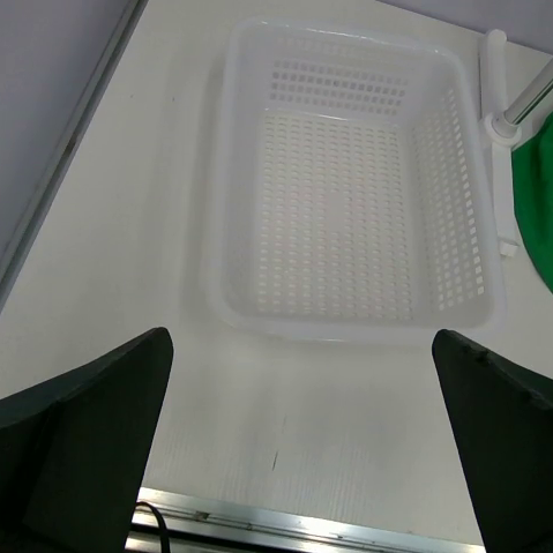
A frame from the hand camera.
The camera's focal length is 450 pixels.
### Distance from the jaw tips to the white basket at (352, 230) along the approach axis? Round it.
I'd say 30 cm.

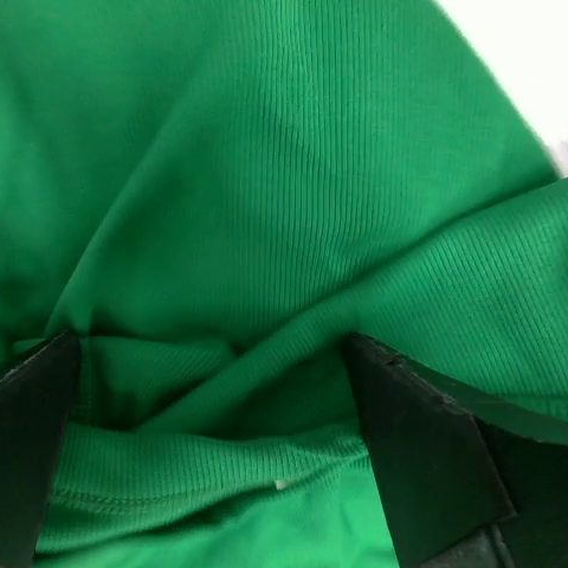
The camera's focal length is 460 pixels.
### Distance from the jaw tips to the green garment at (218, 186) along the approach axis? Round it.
I'd say 2 cm.

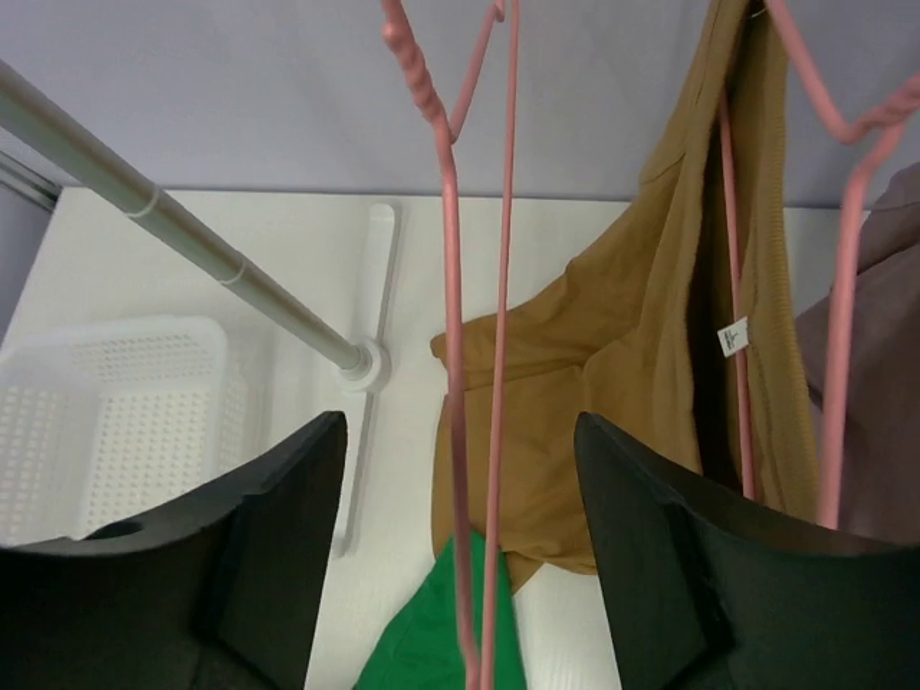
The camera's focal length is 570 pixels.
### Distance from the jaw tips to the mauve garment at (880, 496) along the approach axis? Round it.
I'd say 8 cm.

